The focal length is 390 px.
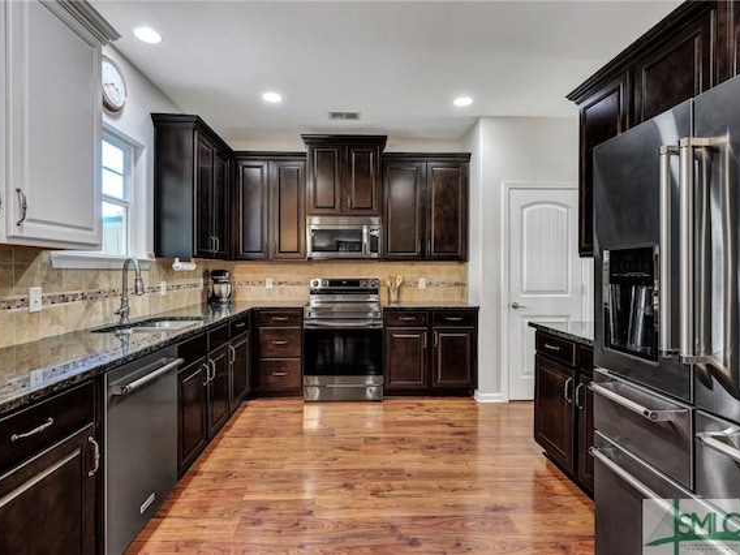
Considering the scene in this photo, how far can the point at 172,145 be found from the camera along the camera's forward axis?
319cm

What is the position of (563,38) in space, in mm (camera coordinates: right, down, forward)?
(1267, -1570, 2615)

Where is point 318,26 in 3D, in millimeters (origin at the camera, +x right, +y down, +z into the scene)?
(-319, -1546, 2414)

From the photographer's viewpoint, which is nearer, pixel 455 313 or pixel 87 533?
pixel 87 533

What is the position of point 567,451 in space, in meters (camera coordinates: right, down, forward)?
(1.17, 1.03, 2.36)

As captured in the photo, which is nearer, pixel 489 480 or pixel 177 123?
pixel 489 480

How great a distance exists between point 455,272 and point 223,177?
108 inches

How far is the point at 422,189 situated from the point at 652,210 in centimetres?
306

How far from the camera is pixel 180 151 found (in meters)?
3.19

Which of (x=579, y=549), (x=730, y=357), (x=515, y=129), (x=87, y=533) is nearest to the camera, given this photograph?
(x=730, y=357)

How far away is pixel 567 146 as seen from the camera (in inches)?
157

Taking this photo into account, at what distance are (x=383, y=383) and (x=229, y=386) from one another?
1494mm

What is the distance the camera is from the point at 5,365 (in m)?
1.44

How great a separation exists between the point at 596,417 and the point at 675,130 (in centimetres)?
117

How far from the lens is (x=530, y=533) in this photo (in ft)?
6.49

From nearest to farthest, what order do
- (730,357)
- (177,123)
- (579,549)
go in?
(730,357)
(579,549)
(177,123)

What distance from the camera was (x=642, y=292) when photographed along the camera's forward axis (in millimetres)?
1446

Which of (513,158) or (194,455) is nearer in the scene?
(194,455)

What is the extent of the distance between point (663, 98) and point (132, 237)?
3445mm

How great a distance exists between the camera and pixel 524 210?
3967 millimetres

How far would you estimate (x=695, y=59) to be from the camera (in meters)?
1.74

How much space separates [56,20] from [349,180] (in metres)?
2.73

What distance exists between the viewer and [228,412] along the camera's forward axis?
10.5 feet
